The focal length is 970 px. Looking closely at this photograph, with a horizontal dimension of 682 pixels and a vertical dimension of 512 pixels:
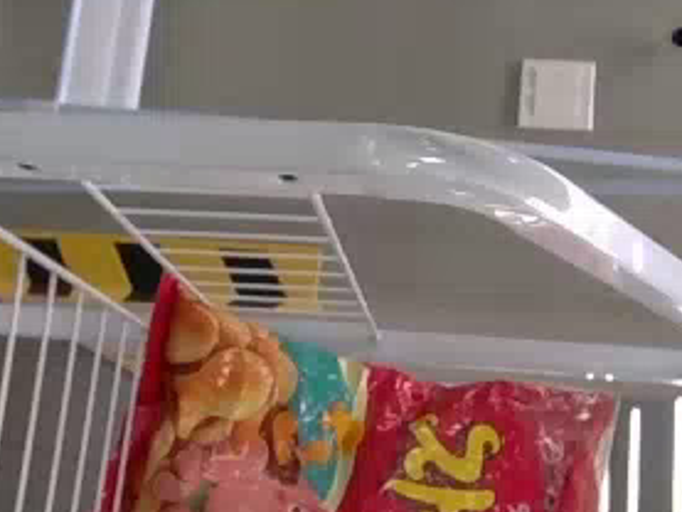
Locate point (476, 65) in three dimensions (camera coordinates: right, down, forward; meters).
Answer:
(0.225, -0.319, 1.657)

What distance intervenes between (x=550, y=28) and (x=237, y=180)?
1.489 m

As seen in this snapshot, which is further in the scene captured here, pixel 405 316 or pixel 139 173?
pixel 405 316

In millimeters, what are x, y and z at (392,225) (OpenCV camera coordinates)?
(83, -49, 1599)

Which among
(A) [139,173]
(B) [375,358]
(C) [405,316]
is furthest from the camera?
(C) [405,316]

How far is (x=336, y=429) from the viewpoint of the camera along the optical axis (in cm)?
44.3

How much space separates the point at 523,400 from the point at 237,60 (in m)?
1.376

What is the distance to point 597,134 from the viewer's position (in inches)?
62.45

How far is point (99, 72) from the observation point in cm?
155.6

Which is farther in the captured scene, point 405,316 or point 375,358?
point 405,316

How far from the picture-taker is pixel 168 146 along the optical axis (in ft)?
0.849

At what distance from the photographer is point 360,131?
250 millimetres

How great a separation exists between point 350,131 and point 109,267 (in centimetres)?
144.6

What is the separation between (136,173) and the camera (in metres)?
0.263

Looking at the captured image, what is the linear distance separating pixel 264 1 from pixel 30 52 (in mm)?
447

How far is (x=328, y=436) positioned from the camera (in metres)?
0.440

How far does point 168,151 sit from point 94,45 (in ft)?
4.492

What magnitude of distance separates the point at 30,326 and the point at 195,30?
1332 millimetres

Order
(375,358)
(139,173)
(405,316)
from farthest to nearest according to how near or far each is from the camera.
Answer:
(405,316) → (375,358) → (139,173)

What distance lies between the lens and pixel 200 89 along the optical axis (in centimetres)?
173.4

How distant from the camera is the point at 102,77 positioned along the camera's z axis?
5.134 ft

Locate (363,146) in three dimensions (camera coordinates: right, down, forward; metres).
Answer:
(0.005, -0.028, 0.249)
